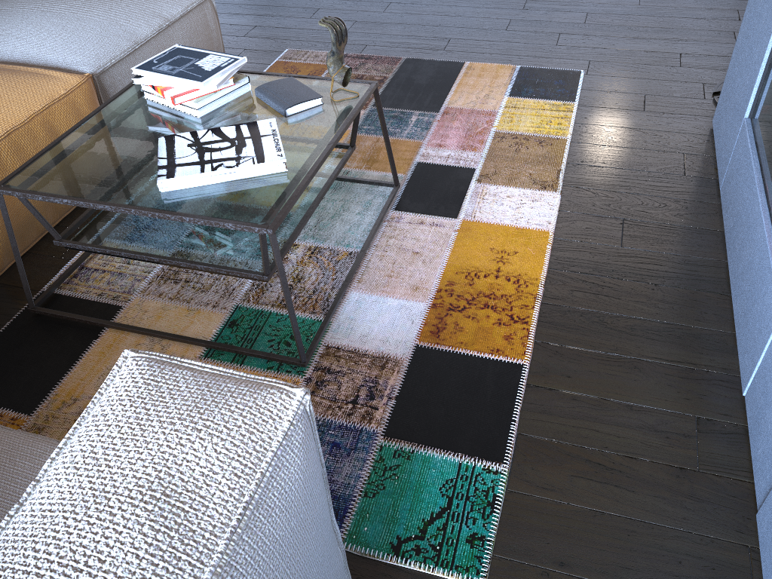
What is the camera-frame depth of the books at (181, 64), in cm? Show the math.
Opposite edges: (133, 67), (234, 74)
Actual size parallel to the image plane ≈ 29.2 cm
Size in pixels = √((234 − 133)² + (74 − 67)²) = 101 px
Focal length ≈ 670 px
Depth = focal length × actual size / size in pixels = 670 × 29.2 / 101 = 193.7 cm
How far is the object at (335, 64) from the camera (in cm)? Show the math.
Opposite edges: (330, 16), (344, 99)
Actual size parallel to the image plane ≈ 23.5 cm
Size in pixels = √((344 − 330)² + (99 − 16)²) = 84 px
Depth = focal length × actual size / size in pixels = 670 × 23.5 / 84 = 187.4 cm
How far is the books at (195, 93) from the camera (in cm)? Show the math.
Opposite edges: (144, 92), (249, 80)
Actual size parallel to the image plane ≈ 31.0 cm
Size in pixels = √((249 − 144)² + (92 − 80)²) = 106 px
Depth = focal length × actual size / size in pixels = 670 × 31.0 / 106 = 195.9 cm
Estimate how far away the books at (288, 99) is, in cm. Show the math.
Opposite edges: (255, 89), (322, 103)
Actual size parallel to the image plane ≈ 19.7 cm
Size in pixels = √((322 − 255)² + (103 − 89)²) = 68 px
Depth = focal length × actual size / size in pixels = 670 × 19.7 / 68 = 194.1 cm
